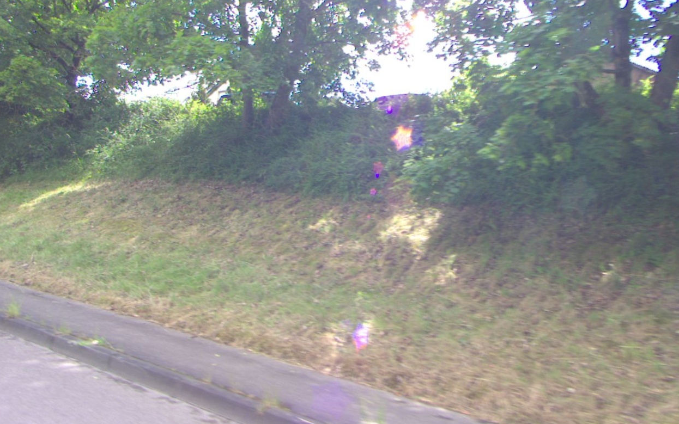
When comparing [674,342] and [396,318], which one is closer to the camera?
[674,342]

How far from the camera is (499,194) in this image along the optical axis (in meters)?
10.0

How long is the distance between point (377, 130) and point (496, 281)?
21.5 feet

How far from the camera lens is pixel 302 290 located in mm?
7864

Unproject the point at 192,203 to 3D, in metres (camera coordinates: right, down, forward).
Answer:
(-3.39, -0.17, 12.66)

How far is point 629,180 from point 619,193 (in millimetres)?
278

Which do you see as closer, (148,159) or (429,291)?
(429,291)

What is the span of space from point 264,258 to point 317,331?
300 cm

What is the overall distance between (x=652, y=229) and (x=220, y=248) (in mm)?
7243

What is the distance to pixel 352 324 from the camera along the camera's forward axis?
22.0 ft

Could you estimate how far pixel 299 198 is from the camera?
1187 centimetres

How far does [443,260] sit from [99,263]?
6.14 meters

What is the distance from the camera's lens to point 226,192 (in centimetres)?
1304

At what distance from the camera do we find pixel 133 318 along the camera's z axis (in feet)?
24.8

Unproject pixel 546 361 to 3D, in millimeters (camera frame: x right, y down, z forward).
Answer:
(2138, 1491, 5399)

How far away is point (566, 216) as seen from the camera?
9.09 metres

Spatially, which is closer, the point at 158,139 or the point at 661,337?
the point at 661,337

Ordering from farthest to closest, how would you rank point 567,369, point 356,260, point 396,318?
1. point 356,260
2. point 396,318
3. point 567,369

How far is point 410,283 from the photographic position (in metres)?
7.88

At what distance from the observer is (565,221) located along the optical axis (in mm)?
8977

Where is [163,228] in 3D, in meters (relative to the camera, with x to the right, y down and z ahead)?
(-3.67, 0.34, 11.40)

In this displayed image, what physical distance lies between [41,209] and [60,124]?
8.39 m

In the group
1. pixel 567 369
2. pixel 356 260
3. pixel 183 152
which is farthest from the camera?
pixel 183 152
